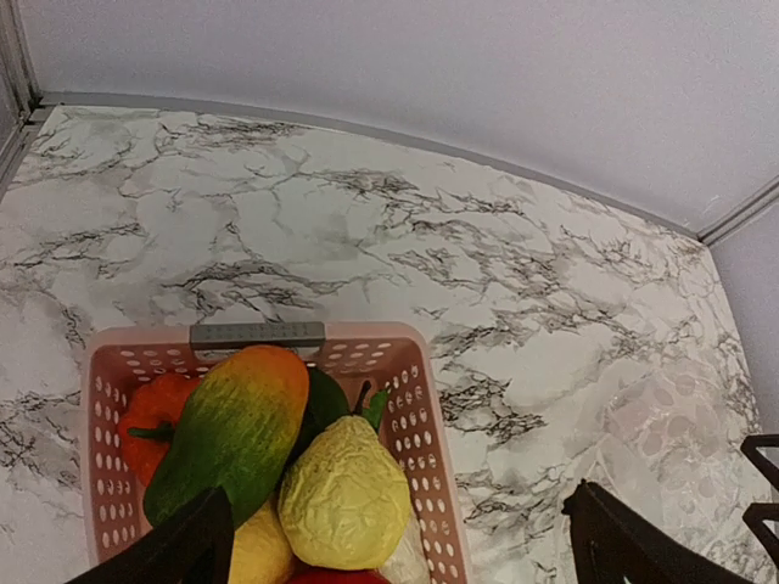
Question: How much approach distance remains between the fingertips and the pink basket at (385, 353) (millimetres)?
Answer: 177 mm.

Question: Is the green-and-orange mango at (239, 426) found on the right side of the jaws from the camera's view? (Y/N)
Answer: N.

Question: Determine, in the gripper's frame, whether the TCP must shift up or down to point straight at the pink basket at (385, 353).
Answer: Down.

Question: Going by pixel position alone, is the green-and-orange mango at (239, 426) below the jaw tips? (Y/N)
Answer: N.

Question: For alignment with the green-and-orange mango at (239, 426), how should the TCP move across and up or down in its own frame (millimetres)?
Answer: 76 mm left, then 41 mm down.

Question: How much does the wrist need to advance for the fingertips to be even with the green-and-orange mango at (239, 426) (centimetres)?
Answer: 7.5 cm.

